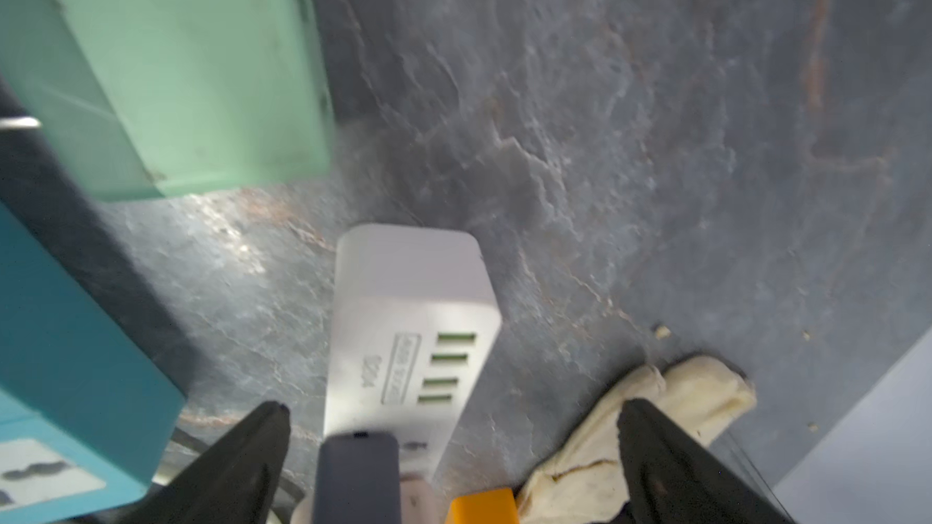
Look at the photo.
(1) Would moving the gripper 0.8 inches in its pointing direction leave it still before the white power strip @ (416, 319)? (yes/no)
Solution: no
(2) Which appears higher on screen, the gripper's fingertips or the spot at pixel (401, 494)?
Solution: the gripper's fingertips
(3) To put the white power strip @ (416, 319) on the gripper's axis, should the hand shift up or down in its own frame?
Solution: up
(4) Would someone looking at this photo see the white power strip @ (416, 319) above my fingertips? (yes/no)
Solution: yes
